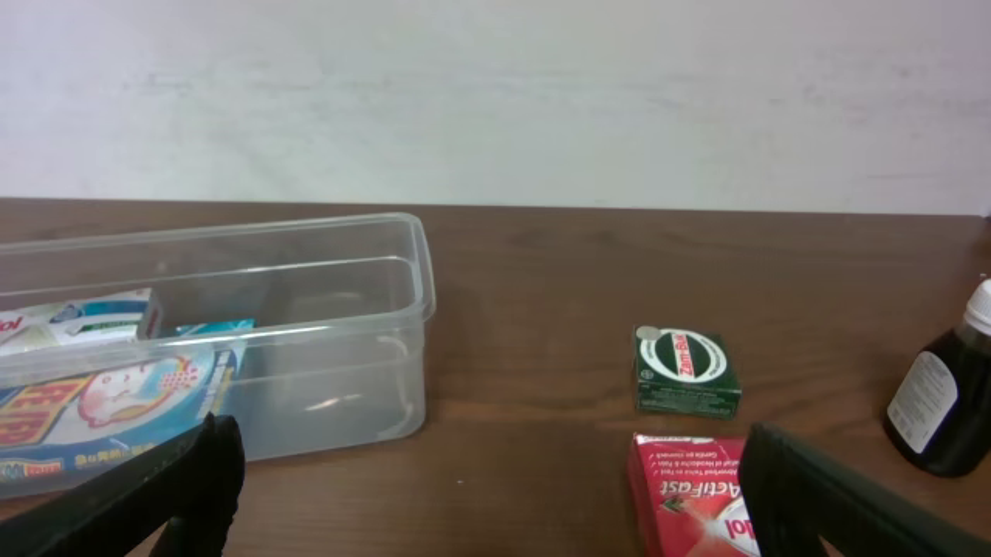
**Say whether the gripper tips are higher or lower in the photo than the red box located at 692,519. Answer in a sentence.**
The gripper tips are higher in the photo.

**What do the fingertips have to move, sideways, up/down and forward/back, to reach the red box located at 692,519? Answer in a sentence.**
Measured from the fingertips in the gripper frame, the red box lies 90 millimetres to the right, 121 millimetres down and 87 millimetres forward.

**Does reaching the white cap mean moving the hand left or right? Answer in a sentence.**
To center on the white cap, the arm must translate right.

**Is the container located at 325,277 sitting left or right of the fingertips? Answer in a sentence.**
To center on the container located at 325,277, the arm must translate left.

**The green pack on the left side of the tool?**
no

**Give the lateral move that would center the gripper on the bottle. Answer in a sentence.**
For the fingers to line up with the bottle, the hand should shift 243 millimetres to the right.

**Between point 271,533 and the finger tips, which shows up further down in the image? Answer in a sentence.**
In the image, point 271,533 appears further down.

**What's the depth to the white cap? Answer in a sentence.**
The estimated depth of the white cap from the camera is 253 millimetres.

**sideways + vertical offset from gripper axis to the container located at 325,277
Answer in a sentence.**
In the gripper's own frame, pointing the fingers straight at the container located at 325,277 calls for a shift of 104 millimetres to the left and 59 millimetres down.

